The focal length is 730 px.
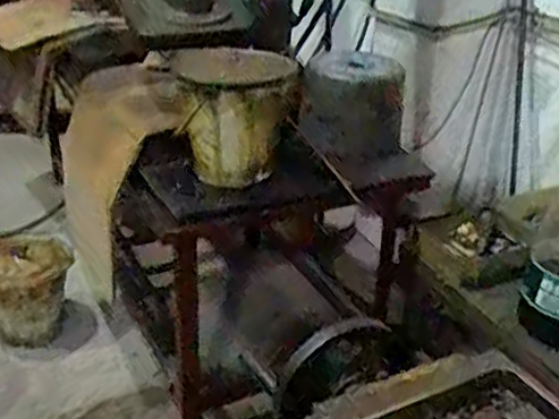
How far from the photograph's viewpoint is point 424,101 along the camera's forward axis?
7.420 ft

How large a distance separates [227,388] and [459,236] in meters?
0.774

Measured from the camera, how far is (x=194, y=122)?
147.0 centimetres

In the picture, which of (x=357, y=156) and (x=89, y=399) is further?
(x=89, y=399)

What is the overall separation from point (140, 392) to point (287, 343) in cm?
42.9

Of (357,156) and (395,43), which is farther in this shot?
(395,43)

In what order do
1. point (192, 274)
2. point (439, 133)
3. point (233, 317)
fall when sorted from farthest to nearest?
1. point (439, 133)
2. point (233, 317)
3. point (192, 274)

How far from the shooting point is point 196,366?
1991 millimetres

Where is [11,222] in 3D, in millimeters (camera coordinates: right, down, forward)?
(-993, 48, 2712)

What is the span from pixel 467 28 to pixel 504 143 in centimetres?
36.7

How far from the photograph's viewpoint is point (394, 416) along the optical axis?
67.8 centimetres

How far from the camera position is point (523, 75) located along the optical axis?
210.9 centimetres

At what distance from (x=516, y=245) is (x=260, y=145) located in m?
0.637

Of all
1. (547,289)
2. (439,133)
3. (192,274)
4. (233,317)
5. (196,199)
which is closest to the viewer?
(547,289)

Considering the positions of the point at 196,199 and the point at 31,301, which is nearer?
the point at 196,199

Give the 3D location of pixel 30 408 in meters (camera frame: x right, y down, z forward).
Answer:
(-0.602, 0.480, 1.764)

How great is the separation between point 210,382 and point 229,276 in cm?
32.6

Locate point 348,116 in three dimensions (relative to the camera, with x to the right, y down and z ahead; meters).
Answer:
(0.153, -0.207, 1.615)

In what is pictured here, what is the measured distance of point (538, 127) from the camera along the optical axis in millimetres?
2106

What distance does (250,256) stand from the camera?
189.3cm

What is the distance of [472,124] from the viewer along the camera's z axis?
226.1 cm

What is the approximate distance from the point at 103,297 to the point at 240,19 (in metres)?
0.880

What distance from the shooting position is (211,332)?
6.447 ft
